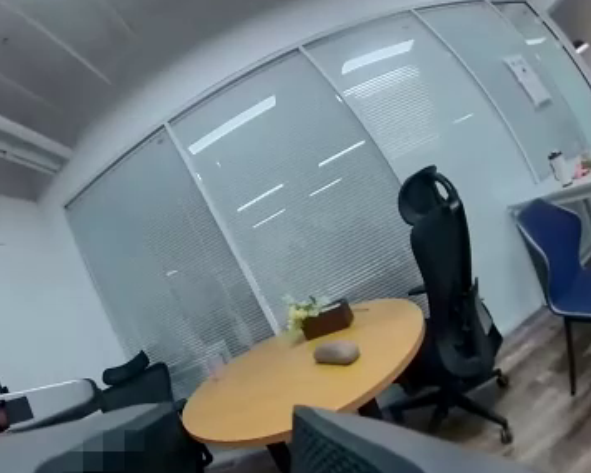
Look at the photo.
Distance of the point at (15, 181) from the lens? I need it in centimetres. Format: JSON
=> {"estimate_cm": 138.1}
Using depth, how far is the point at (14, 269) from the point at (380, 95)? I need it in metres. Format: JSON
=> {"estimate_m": 2.811}
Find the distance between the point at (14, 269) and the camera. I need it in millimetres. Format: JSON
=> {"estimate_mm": 1040}
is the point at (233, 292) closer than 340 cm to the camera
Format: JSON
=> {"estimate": true}
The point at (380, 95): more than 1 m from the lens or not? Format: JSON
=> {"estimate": true}
